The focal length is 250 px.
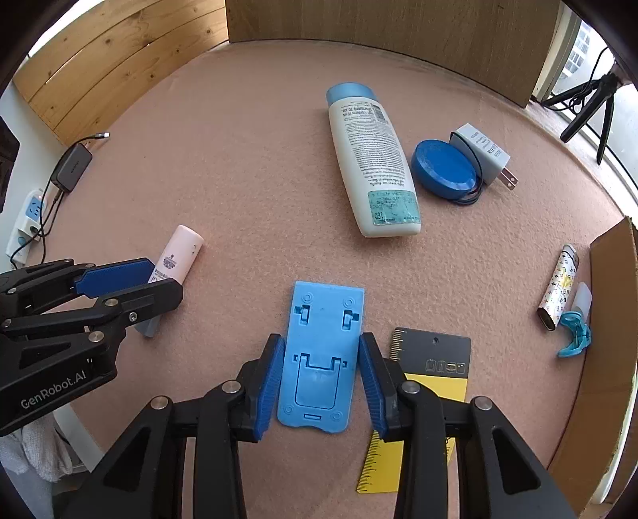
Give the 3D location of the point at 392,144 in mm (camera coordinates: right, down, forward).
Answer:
(47, -86, 138)

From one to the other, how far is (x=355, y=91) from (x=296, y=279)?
6.05 inches

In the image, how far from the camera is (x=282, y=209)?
0.153 metres

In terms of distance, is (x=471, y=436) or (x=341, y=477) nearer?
(x=471, y=436)

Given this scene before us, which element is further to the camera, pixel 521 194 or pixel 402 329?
pixel 521 194

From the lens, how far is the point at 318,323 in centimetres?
12.1

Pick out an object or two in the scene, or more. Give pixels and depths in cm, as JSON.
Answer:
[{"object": "black-and-yellow ruler card", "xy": [433, 373], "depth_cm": 11.6}, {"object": "flat blue phone stand", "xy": [321, 359], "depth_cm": 11.6}, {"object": "white bottle", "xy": [373, 168], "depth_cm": 13.0}]

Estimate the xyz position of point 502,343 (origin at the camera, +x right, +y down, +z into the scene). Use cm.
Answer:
(11.3, 4.1, 11.8)

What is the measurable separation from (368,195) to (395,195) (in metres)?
0.015

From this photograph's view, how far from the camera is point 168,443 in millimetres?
50

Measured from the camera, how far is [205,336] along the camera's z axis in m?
0.130

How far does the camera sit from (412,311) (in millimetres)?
129

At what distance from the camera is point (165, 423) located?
54 mm

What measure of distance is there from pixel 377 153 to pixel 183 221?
0.140m

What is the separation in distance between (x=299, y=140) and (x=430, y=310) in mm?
156

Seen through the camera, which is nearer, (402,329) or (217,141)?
(402,329)

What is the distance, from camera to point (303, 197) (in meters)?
0.155

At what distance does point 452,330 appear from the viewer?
4.87 inches
